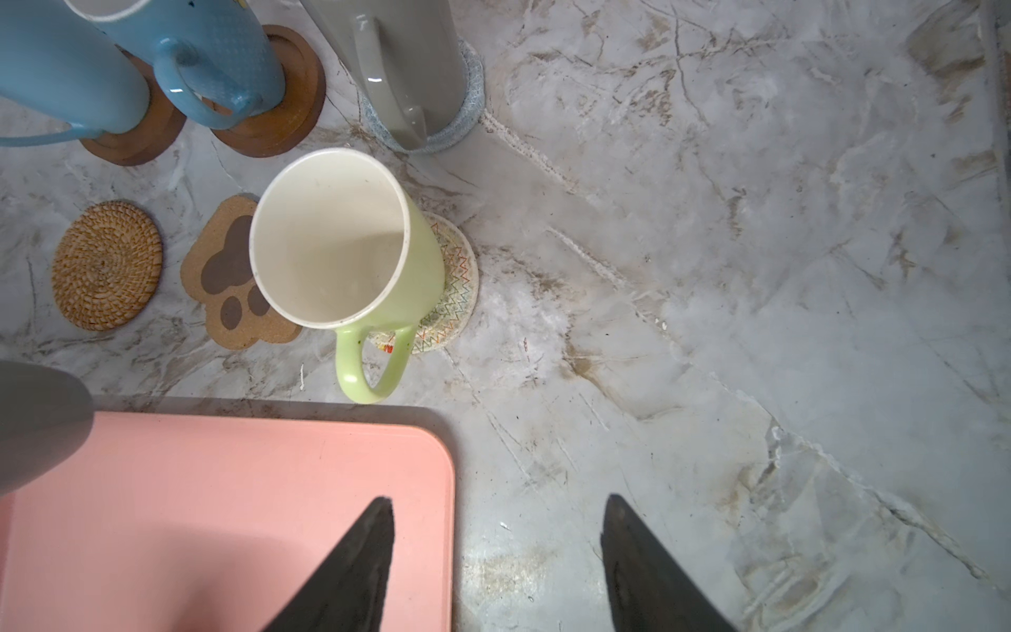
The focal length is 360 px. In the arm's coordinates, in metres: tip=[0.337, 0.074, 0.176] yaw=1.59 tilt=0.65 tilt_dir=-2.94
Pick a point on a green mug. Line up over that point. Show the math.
Green mug: at (328, 247)
Where the gripper would land: (529, 430)
Gap right in the image ≈ -0.121 m
Gap up in the image ≈ 0.109 m
Image right, in the arm's axes = (cos(yaw), sin(yaw)) = (cos(1.59), sin(1.59)) = (-0.019, 1.000)
Image up, in the arm's axes = (-sin(yaw), cos(yaw)) = (-1.000, -0.019)
Move = gap right · image right + gap up · image up = -0.121 · (-0.019, 1.000) + 0.109 · (-1.000, -0.019) = (-0.107, -0.123) m
New position = tip + move = (0.337, 0.074) + (-0.107, -0.123) = (0.230, -0.049) m
Distance to move = √((-0.107)² + (-0.123)²) = 0.163 m
Lined up already (within 0.02 m)? 0.163 ≥ 0.02, so no
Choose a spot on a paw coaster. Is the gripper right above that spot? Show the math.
Paw coaster: at (224, 274)
Where the gripper would land: (529, 430)
Gap right in the image ≈ -0.248 m
Gap up in the image ≈ 0.112 m
Image right, in the arm's axes = (cos(yaw), sin(yaw)) = (cos(1.59), sin(1.59)) = (-0.019, 1.000)
Image up, in the arm's axes = (-sin(yaw), cos(yaw)) = (-1.000, -0.019)
Move = gap right · image right + gap up · image up = -0.248 · (-0.019, 1.000) + 0.112 · (-1.000, -0.019) = (-0.107, -0.250) m
New position = tip + move = (0.337, 0.074) + (-0.107, -0.250) = (0.230, -0.176) m
Distance to move = √((-0.107)² + (-0.250)²) = 0.272 m
Lined up (within 0.02 m)? 0.272 ≥ 0.02, so no
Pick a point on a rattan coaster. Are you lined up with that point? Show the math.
Rattan coaster: at (106, 266)
Where the gripper would land: (529, 430)
Gap right in the image ≈ -0.364 m
Gap up in the image ≈ 0.122 m
Image right, in the arm's axes = (cos(yaw), sin(yaw)) = (cos(1.59), sin(1.59)) = (-0.019, 1.000)
Image up, in the arm's axes = (-sin(yaw), cos(yaw)) = (-1.000, -0.019)
Move = gap right · image right + gap up · image up = -0.364 · (-0.019, 1.000) + 0.122 · (-1.000, -0.019) = (-0.115, -0.366) m
New position = tip + move = (0.337, 0.074) + (-0.115, -0.366) = (0.222, -0.292) m
Distance to move = √((-0.115)² + (-0.366)²) = 0.384 m
Lined up (within 0.02 m)? 0.384 ≥ 0.02, so no
